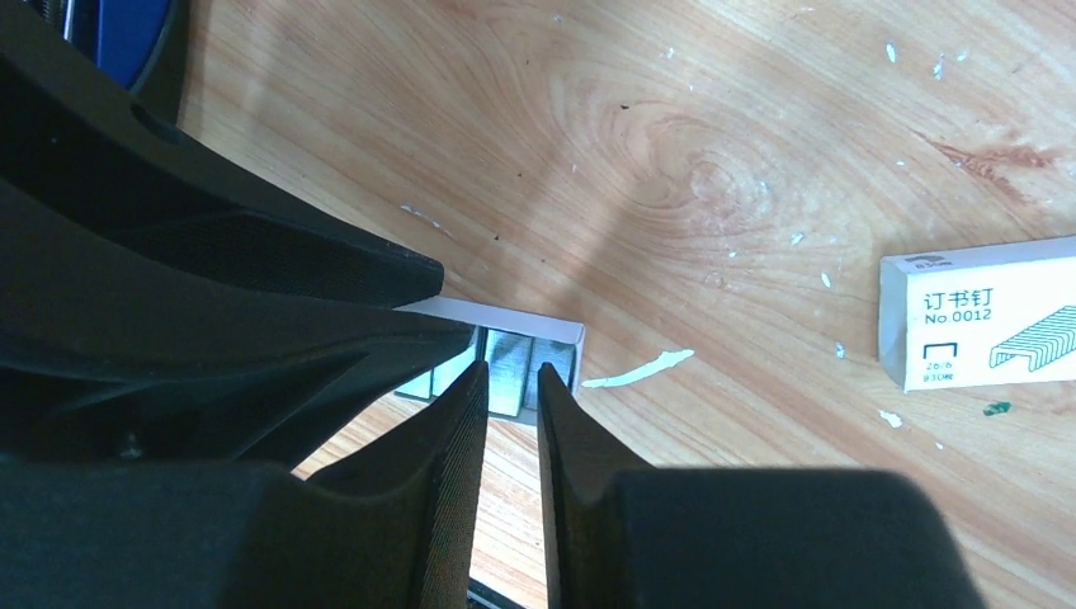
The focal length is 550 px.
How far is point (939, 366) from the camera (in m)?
0.13
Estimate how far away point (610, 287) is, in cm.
15.4
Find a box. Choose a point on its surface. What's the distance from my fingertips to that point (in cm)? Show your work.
Where the fingertips would meet: pixel (511, 373), depth ≈ 14.9 cm
Box: pixel (976, 305), depth ≈ 12.1 cm
Ahead = object depth - fingertip depth = 12.1 - 14.9 = -2.8 cm
Right of the fingertips ≈ 10.5 cm
Down from the fingertips ≈ -1.9 cm
Total distance = sqrt(ahead^2 + right^2 + down^2) = sqrt((-2.8)^2 + 10.5^2 + (-1.9)^2) = 11.0 cm
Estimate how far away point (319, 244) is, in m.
0.12
